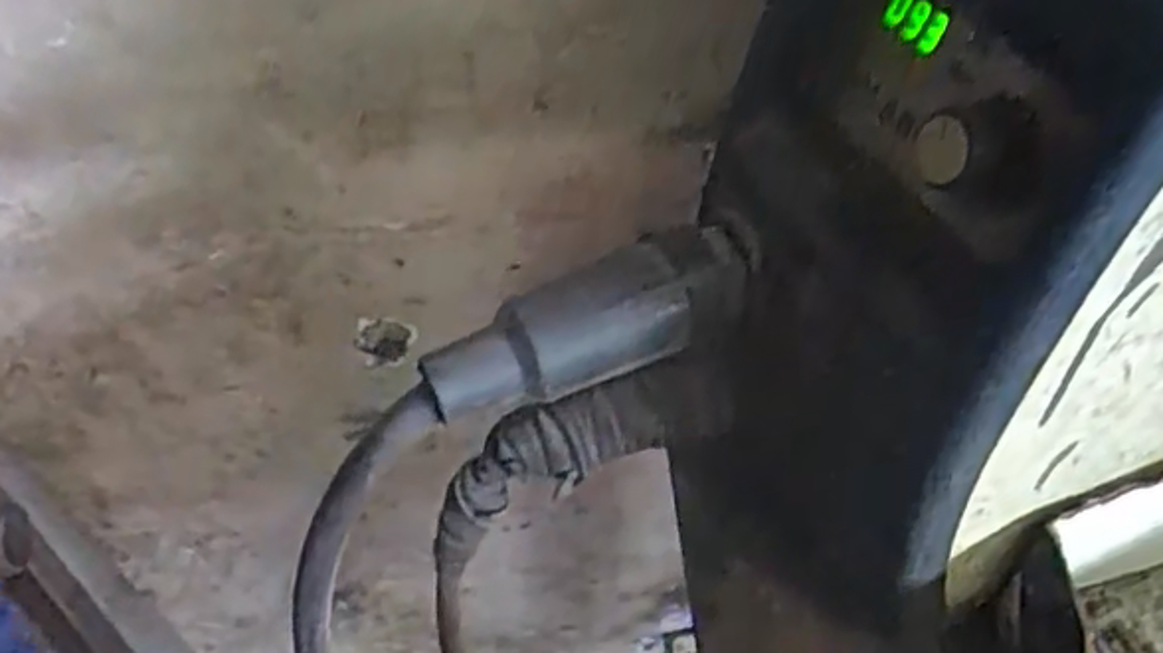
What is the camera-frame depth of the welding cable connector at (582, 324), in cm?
35.8
